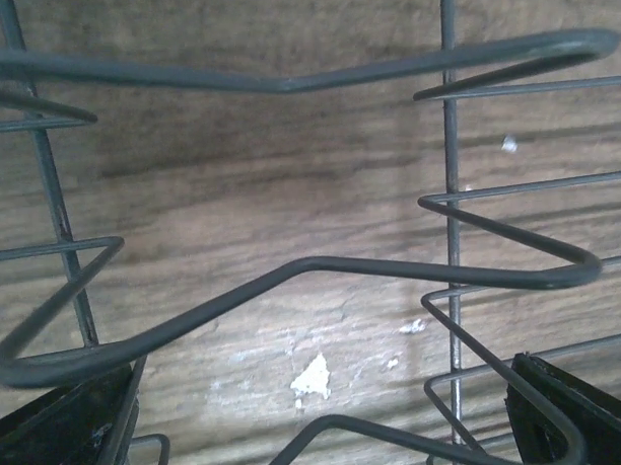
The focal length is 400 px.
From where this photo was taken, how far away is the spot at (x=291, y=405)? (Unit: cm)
14.9 centimeters.
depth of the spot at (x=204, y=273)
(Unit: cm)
13.2 centimeters.
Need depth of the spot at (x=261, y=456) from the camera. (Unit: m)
0.151 meters.
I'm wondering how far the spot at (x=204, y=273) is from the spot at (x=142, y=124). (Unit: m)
0.050 meters.
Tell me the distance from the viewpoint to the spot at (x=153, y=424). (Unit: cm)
14.1 centimeters.
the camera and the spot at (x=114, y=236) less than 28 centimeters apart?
Yes.
